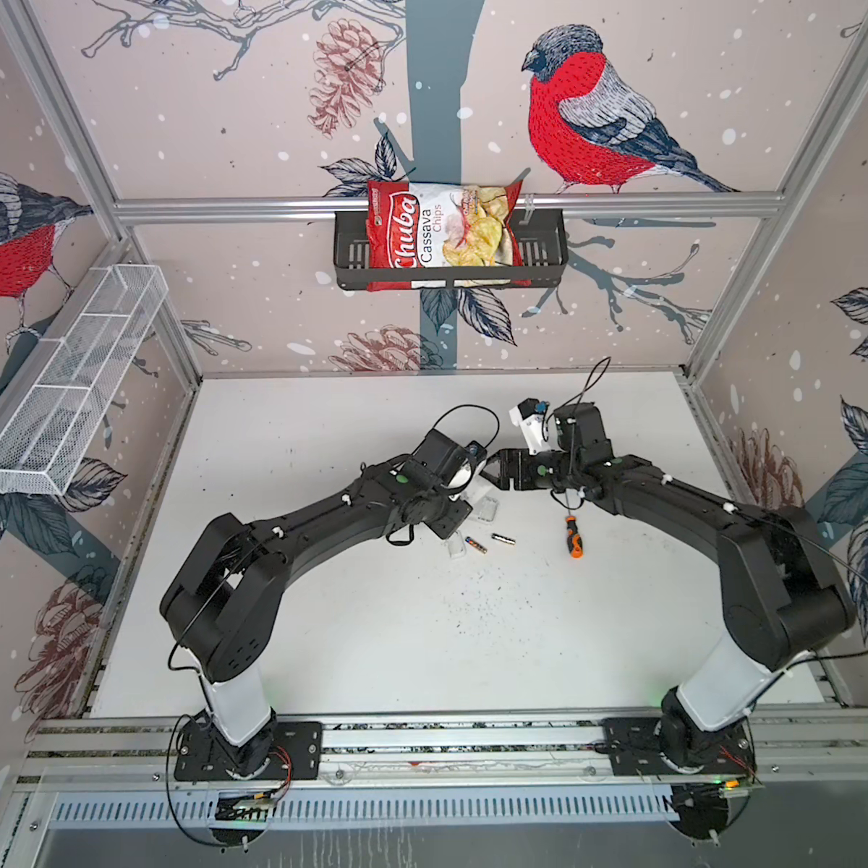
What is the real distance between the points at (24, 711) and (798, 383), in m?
1.334
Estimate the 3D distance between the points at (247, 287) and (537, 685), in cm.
92.1
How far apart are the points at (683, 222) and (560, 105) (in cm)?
34.3
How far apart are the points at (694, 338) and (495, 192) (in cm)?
63.4
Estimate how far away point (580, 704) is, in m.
0.792
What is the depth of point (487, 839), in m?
0.686
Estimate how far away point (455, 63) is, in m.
0.818
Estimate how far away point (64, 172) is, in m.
0.852
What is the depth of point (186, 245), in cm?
101.6
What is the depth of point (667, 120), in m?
0.877
